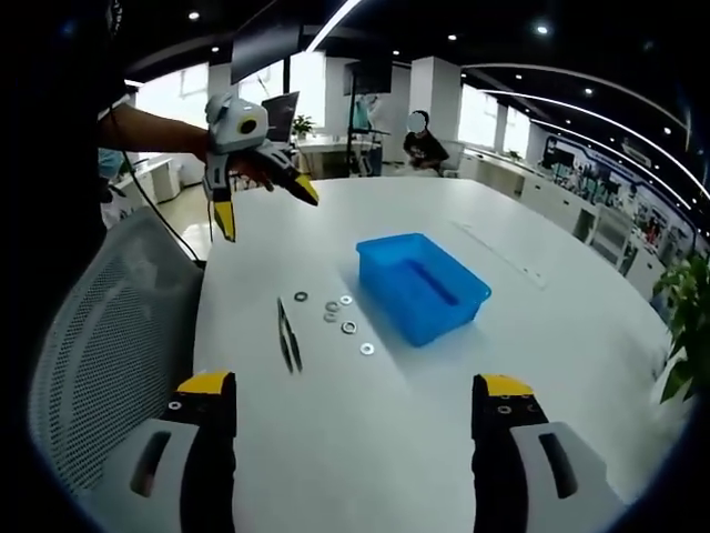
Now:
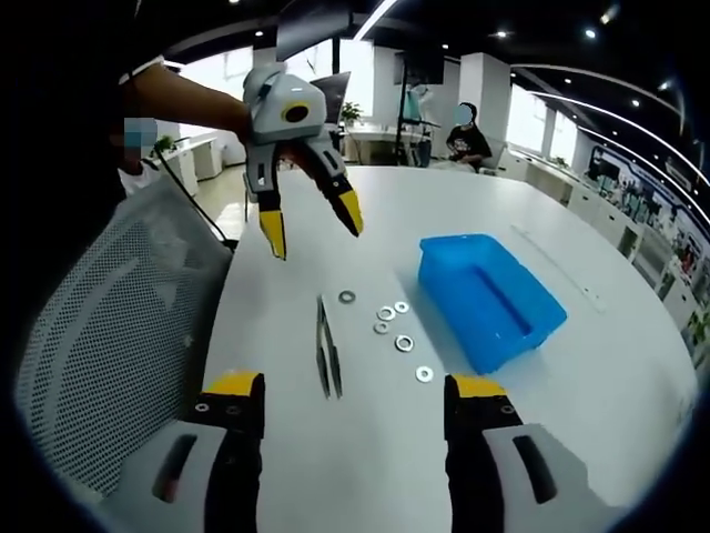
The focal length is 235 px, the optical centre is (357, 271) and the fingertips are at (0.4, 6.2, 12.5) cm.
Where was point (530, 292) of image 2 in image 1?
[457, 276]
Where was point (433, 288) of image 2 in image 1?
[370, 281]
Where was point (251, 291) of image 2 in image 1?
[219, 299]
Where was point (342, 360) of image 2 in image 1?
[300, 344]
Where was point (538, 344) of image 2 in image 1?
[471, 319]
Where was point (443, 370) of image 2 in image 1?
[381, 344]
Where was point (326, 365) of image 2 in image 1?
[288, 349]
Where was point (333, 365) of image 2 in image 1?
[293, 348]
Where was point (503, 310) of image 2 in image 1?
[434, 293]
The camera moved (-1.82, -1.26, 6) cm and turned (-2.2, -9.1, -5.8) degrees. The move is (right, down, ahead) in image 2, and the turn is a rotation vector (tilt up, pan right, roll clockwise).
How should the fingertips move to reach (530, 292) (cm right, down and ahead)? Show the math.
Match in image 1: (457, 276)
Lens distortion: too large to triangulate
Estimated depth: about 22.5 cm
Right of the camera: about 20.8 cm
Down from the camera: about 2.6 cm
Offset = (right, down, depth) - fingertips = (20.8, 2.6, 22.5) - (0.4, 6.2, 12.5) = (20.4, -3.6, 10.0) cm
Would closing now pinch that exact spot? no
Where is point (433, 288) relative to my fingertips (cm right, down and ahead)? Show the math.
Match in image 1: (370, 281)
Lens distortion: too large to triangulate
Estimated depth: about 26.1 cm
Right of the camera: about 8.8 cm
Down from the camera: about 2.0 cm
Offset = (right, down, depth) - fingertips = (8.8, 2.0, 26.1) - (0.4, 6.2, 12.5) = (8.4, -4.2, 13.6) cm
Would closing now pinch that exact spot? no
